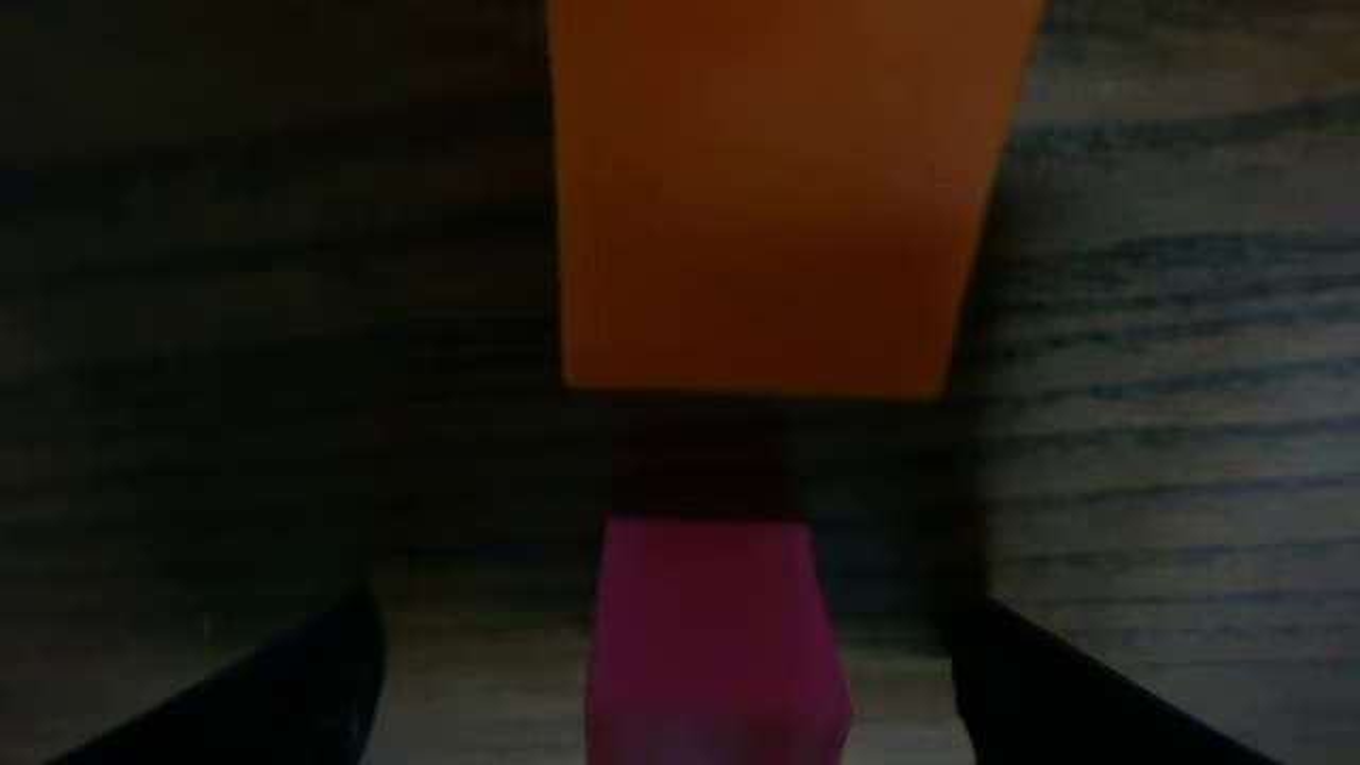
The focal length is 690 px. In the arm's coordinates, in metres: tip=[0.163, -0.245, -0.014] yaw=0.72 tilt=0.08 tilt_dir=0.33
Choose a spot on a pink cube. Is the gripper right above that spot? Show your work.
Pink cube: pixel (712, 636)
Going straight down, the gripper lands at: (666, 636)
Offset right in the picture ≈ 0.005 m
Offset up in the picture ≈ 0.022 m
Picture right, in the arm's axes = (cos(yaw), sin(yaw)) = (cos(0.72), sin(0.72)) = (0.752, 0.659)
Picture up, in the arm's axes = (-sin(yaw), cos(yaw)) = (-0.659, 0.752)
Move = offset right × picture right + offset up × picture up = 0.005 × (0.752, 0.659) + 0.022 × (-0.659, 0.752) = (-0.011, 0.020) m
Goal = tip + move = (0.163, -0.245) + (-0.011, 0.020) = (0.152, -0.225) m
Length of the move = √((-0.011)² + 0.020²) = 0.023 m
Lined up (within 0.02 m)? 0.023 ≥ 0.02, so no
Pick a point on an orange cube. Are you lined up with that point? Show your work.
Orange cube: pixel (768, 192)
Going straight down, the gripper lands at: (666, 636)
Offset right in the picture ≈ 0.006 m
Offset up in the picture ≈ 0.068 m
Picture right, in the arm's axes = (cos(yaw), sin(yaw)) = (cos(0.72), sin(0.72)) = (0.752, 0.659)
Picture up, in the arm's axes = (-sin(yaw), cos(yaw)) = (-0.659, 0.752)
Move = offset right × picture right + offset up × picture up = 0.006 × (0.752, 0.659) + 0.068 × (-0.659, 0.752) = (-0.040, 0.055) m
Goal = tip + move = (0.163, -0.245) + (-0.040, 0.055) = (0.123, -0.190) m
Length of the move = √((-0.040)² + 0.055²) = 0.068 m
Lined up (within 0.02 m)? 0.068 ≥ 0.02, so no
